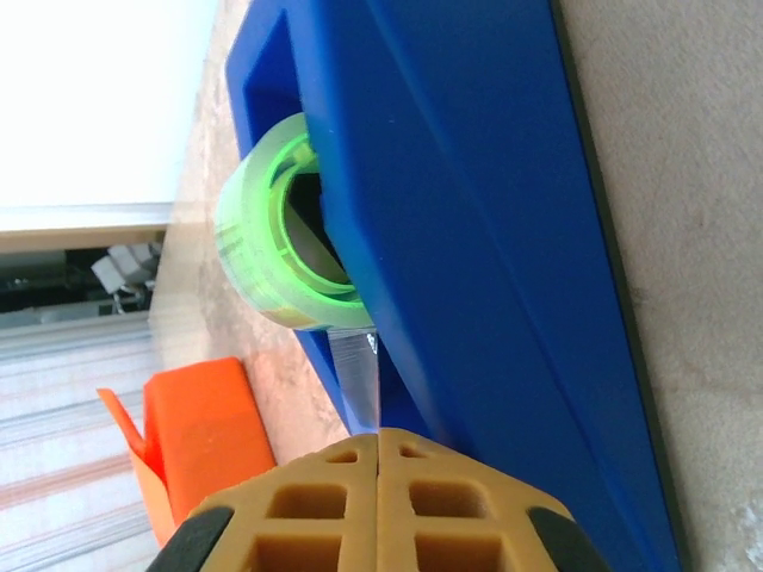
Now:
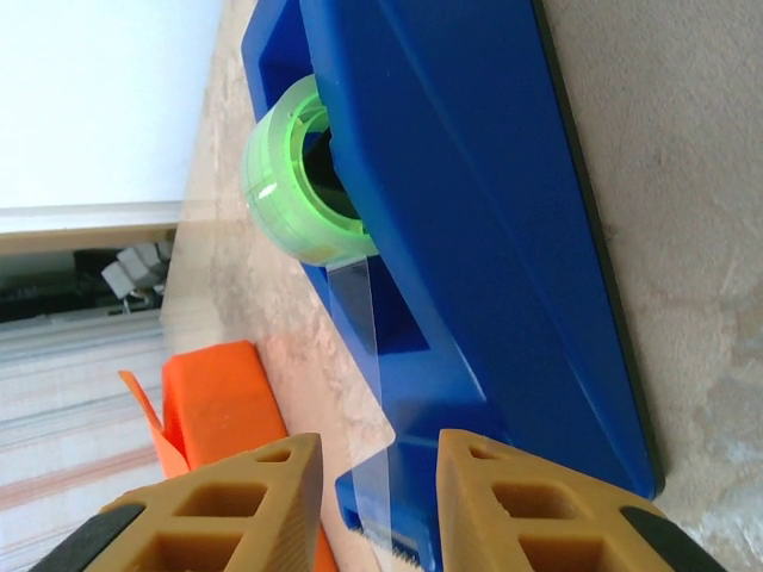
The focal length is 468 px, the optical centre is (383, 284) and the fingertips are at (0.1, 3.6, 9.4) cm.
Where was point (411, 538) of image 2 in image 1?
out of view
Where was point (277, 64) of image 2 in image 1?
[264, 91]
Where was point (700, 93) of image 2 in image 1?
[755, 152]
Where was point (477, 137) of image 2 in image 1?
[492, 191]
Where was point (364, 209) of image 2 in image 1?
[357, 275]
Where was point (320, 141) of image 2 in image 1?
[310, 185]
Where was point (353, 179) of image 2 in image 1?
[346, 241]
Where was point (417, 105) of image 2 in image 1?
[425, 155]
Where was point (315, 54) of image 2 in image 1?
[306, 92]
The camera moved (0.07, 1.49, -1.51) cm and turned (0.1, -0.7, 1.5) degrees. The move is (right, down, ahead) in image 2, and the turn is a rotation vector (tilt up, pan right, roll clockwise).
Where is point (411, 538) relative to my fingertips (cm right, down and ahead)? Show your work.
Match in image 1: out of view, so can't triangulate
Depth by eye ≈ 9.4 cm
Right of the camera = (x − centre x) × depth / focal length = (411 − 383) × 9.4 / 468 = 0.6 cm
Down from the camera = (y − centre y) × depth / focal length = (538 − 284) × 9.4 / 468 = 5.1 cm
From the fingertips = (right, down, depth) − fingertips = (0.6, 5.1, 9.4) − (0.1, 3.6, 9.4) = (0.5, 1.5, 0.0) cm
Would closing now pinch that exact spot? maybe
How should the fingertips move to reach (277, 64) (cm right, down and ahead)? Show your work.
Match in image 1: (264, 91)
Lens distortion: small
With the camera's turn undone = (264, 91) rotated by (-0.1, 0.7, -1.5) degrees = (265, 96)
Parallax in y = 96 − 64 = 32 px
Pixels from centre = 96 − 284 = -188 px
Depth = (focal length × move down − pixels from centre × move ahead) / parallax = (468 × 1.49 − (-188) × (-1.51)) / 32 = (697.32 − 283.88) / 32 = 413.44 / 32 = 12.9 cm
Right of the camera = (x − centre x) × depth / focal length = (277 − 383) × 12.9 / 468 = -2.9 cm
Down from the camera = (y − centre y) × depth / focal length = (64 − 284) × 12.9 / 468 = -6.1 cm
From the fingertips = (right, down, depth) − fingertips = (-2.9, -6.1, 12.9) − (0.1, 3.6, 9.4) = (-3.0, -9.7, 3.5) cm
Would closing now pinch that exact spot? no
